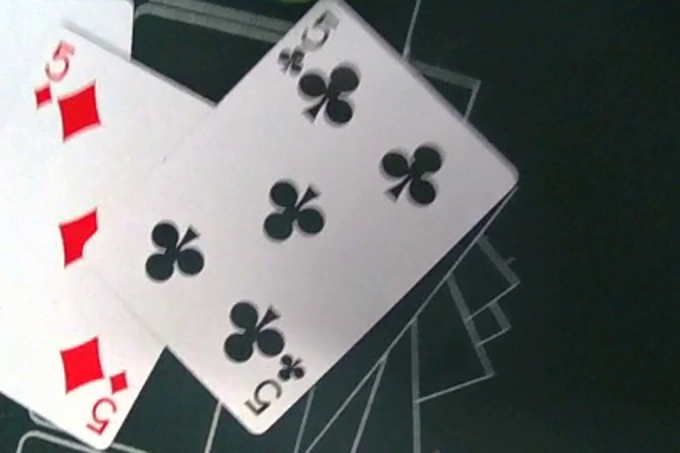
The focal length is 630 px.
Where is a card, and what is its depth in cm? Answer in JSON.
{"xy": [333, 178], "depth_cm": 14.4}
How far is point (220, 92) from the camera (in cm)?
14.7
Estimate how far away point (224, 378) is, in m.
0.146
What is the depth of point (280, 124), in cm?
14.5
